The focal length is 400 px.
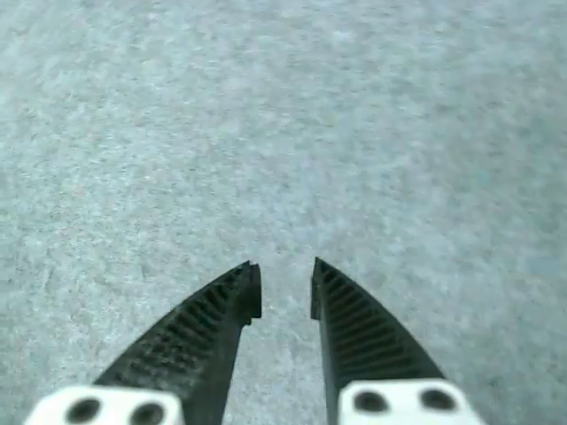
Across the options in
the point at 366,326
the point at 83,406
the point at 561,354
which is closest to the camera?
the point at 83,406

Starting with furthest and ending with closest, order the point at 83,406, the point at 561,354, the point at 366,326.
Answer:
1. the point at 561,354
2. the point at 366,326
3. the point at 83,406

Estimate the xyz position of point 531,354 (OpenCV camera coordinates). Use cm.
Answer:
(16.3, 9.5, 25.9)

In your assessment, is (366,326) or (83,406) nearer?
(83,406)

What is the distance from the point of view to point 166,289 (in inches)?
11.04

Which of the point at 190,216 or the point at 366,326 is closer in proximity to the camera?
the point at 366,326

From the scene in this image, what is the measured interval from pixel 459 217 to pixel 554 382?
0.398ft

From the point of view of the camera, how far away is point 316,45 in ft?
0.939

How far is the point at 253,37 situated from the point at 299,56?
35 mm

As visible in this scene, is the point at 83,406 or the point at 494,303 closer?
the point at 83,406

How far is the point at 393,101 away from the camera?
27.6cm

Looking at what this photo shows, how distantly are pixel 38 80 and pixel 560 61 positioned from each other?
36.8 centimetres

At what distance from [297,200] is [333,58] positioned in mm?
104

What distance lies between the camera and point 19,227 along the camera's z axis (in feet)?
0.983

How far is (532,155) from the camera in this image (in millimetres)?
262

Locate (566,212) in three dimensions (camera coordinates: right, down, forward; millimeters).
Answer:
(185, 3, 259)

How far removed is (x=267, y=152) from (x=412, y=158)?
9.9cm

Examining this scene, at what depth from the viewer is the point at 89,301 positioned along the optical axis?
11.25 inches

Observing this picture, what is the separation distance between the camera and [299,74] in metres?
0.287

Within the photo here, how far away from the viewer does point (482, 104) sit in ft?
0.869

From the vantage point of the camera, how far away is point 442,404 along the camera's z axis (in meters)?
0.074

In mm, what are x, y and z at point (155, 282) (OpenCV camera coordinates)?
(-86, 52, 282)
